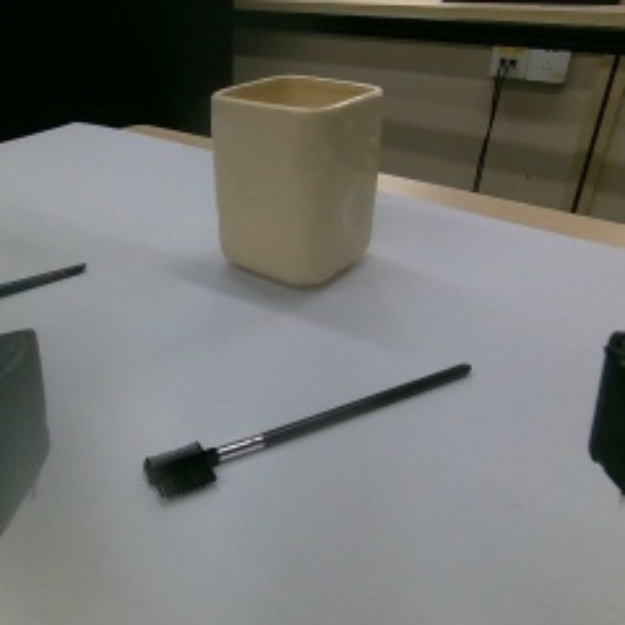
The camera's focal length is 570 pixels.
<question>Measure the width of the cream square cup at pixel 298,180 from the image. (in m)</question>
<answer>0.098 metres</answer>
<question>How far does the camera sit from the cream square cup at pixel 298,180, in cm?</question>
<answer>30.6 centimetres</answer>
